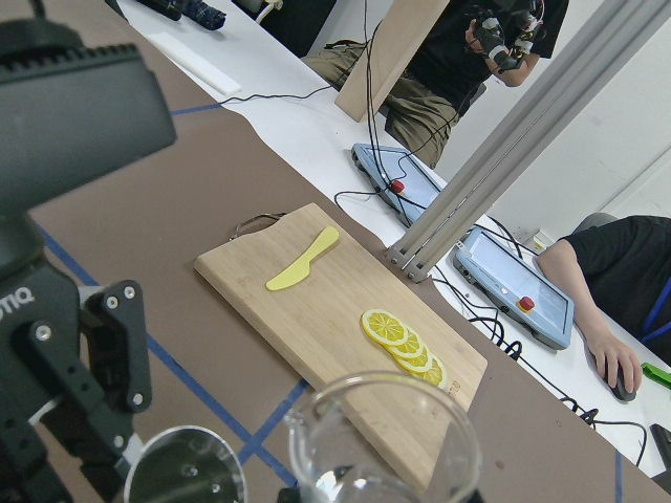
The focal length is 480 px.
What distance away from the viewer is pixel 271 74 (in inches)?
49.46

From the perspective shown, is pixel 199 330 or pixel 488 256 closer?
pixel 199 330

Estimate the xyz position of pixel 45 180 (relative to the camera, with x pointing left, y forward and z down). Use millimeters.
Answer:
(64, 106, -15)

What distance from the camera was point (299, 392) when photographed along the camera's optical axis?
0.476m

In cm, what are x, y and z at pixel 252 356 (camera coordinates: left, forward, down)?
(8.3, 47.7, 10.5)

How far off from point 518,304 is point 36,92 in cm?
101.1

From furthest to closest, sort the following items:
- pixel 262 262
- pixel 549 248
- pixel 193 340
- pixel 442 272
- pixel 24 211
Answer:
pixel 549 248 → pixel 442 272 → pixel 262 262 → pixel 193 340 → pixel 24 211

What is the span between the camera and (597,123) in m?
2.229

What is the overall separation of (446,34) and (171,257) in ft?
4.467

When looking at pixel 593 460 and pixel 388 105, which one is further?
pixel 388 105

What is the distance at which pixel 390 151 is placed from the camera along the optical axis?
1231 mm

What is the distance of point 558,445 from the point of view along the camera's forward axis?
63.0cm

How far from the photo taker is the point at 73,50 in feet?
0.394

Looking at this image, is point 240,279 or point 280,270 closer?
point 240,279

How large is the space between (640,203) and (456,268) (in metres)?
1.713

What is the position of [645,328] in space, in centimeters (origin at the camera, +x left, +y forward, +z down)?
(-83.3, 130.5, 21.2)

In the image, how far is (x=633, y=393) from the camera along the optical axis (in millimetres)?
1016

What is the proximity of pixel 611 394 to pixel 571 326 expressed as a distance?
0.156 meters

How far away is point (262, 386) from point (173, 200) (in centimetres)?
25.2

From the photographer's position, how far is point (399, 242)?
0.698 m

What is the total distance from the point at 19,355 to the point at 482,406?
1.801ft

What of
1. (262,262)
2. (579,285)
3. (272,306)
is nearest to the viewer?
(272,306)

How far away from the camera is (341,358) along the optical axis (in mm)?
512
